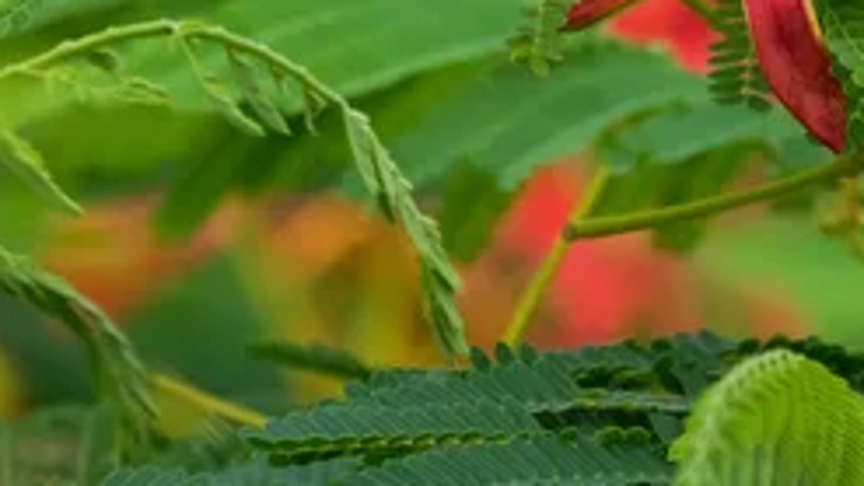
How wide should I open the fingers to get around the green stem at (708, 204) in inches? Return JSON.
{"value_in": 0.1}

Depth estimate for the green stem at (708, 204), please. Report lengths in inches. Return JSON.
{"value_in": 30.2}

